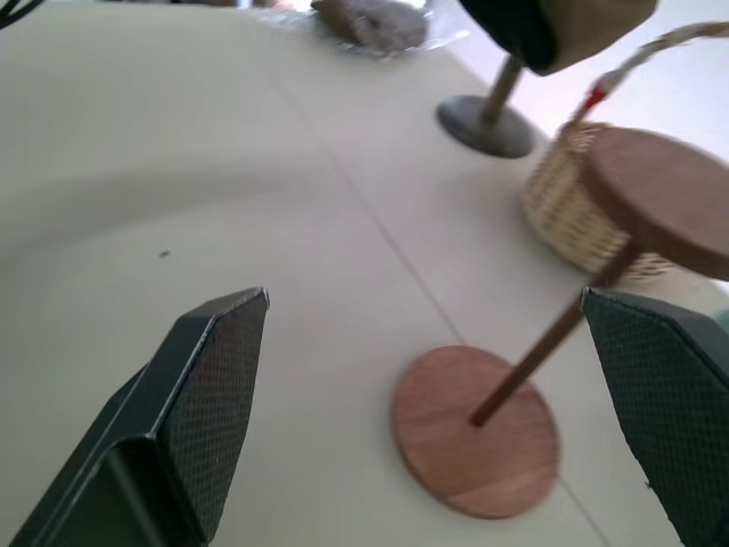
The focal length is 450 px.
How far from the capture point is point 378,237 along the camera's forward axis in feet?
1.604

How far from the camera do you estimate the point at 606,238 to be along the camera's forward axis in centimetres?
46.8

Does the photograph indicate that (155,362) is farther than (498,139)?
No

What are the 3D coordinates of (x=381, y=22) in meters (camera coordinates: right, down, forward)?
(0.038, -0.413, 0.733)

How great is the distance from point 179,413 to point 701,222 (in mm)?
226

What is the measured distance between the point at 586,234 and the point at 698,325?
44.3 cm

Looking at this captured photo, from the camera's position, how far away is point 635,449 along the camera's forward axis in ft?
0.269

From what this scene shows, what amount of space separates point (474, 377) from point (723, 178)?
0.227 metres

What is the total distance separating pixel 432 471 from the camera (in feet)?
1.061

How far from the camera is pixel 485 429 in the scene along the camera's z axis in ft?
1.170

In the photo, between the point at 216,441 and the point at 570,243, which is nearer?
the point at 216,441

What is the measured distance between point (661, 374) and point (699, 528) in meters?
0.023

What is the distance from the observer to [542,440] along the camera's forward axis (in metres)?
0.361

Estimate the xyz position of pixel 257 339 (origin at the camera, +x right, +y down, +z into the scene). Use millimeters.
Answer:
(-22, 14, 97)

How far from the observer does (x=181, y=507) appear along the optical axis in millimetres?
62

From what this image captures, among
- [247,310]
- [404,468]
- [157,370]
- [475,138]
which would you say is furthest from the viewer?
[475,138]

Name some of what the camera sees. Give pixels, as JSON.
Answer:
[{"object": "clear plastic bag", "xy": [376, 23]}]

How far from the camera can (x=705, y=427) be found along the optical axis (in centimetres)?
6.4
